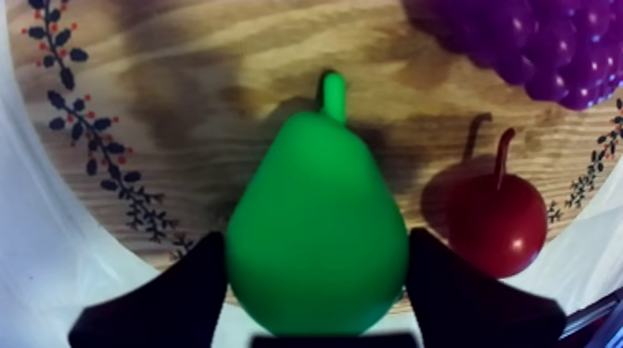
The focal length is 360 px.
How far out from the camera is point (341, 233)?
108 millimetres

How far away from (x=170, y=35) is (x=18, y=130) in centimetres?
9.4

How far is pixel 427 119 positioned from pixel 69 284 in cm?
22.5

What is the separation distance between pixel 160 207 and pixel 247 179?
0.142 ft

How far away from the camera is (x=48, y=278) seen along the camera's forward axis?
17.6 cm

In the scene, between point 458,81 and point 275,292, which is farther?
point 458,81

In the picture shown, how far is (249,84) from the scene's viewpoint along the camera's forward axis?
13.6 centimetres

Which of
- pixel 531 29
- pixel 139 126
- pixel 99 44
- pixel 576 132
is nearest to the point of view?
pixel 531 29

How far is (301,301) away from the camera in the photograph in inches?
4.21

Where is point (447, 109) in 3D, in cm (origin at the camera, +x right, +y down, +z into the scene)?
(6.0, -2.9, 14.7)

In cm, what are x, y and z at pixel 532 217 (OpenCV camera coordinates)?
(9.7, 1.8, 13.5)

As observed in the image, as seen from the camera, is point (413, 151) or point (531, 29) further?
point (413, 151)

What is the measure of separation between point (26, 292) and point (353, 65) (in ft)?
0.826

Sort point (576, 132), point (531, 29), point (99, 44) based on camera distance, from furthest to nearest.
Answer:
point (576, 132) > point (99, 44) > point (531, 29)

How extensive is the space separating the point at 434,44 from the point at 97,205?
16.4 centimetres

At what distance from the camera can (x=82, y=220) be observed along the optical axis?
0.525 feet

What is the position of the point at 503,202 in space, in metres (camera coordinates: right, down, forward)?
(0.084, 0.011, 0.140)

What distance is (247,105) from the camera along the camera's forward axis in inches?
5.54

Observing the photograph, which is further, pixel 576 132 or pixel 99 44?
pixel 576 132

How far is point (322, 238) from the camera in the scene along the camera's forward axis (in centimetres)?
10.7

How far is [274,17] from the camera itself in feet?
0.408

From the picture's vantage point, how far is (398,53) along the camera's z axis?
132 mm

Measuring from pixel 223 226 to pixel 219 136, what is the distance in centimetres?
4.6
